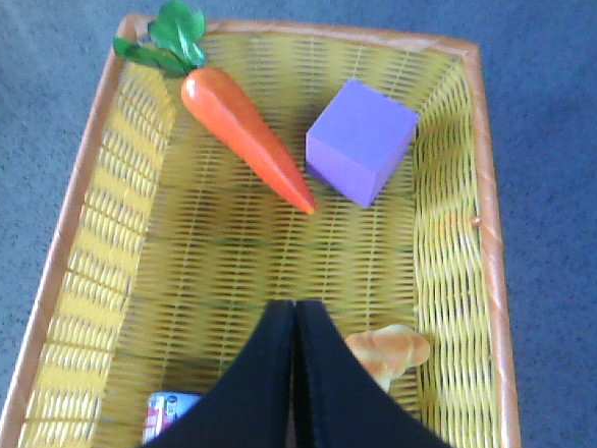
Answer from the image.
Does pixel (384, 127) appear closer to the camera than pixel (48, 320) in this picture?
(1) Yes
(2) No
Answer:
(2)
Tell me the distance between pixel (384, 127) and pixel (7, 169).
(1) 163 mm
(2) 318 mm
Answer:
(2)
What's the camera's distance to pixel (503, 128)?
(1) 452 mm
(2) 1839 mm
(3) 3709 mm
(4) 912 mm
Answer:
(1)
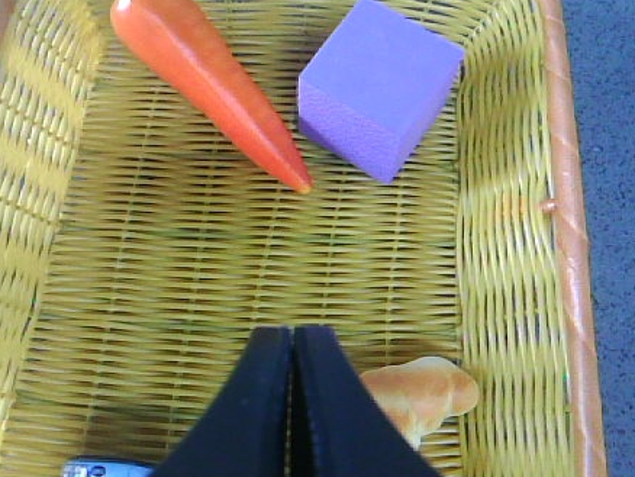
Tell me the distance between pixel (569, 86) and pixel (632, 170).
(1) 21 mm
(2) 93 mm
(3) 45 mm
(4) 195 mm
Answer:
(2)
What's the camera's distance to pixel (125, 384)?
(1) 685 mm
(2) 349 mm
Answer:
(2)
